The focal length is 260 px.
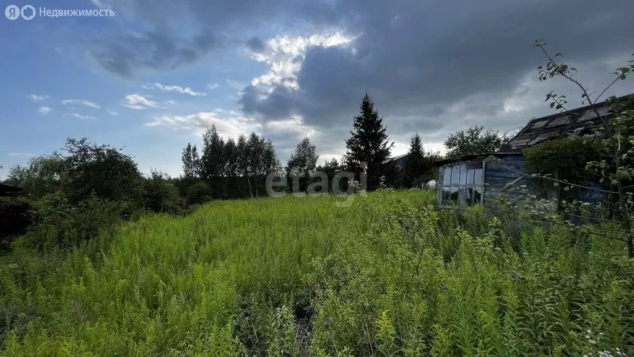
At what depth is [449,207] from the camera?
28.1 ft

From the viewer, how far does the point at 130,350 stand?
220 centimetres

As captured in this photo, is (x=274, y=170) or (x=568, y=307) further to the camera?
(x=274, y=170)

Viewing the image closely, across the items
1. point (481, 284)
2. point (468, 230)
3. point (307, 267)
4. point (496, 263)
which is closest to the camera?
point (481, 284)

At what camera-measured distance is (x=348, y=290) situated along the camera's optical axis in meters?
2.55

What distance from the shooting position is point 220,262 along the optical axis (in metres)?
4.18

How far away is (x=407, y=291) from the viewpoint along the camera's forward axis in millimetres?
2830

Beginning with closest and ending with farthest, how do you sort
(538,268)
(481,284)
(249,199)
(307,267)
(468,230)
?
(538,268)
(481,284)
(307,267)
(468,230)
(249,199)

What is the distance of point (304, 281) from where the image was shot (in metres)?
3.48

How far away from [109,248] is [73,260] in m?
0.93

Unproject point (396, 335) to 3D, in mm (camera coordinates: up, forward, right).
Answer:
(-1275, 2123, 646)

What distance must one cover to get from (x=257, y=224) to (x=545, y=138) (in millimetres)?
8003

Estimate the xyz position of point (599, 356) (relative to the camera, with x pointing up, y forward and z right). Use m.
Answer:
(-0.91, 1.34, 1.45)

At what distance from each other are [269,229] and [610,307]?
19.6 ft

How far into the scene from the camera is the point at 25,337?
2242mm

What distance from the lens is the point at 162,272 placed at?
13.5 ft

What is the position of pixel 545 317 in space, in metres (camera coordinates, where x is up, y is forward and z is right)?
(-0.97, 1.83, 1.60)

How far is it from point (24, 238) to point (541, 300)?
986 centimetres

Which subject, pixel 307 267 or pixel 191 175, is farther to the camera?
pixel 191 175

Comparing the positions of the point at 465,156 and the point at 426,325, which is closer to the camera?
the point at 426,325

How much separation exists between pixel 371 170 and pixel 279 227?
1568 cm

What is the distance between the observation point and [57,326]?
263 centimetres

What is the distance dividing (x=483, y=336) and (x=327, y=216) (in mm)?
6229
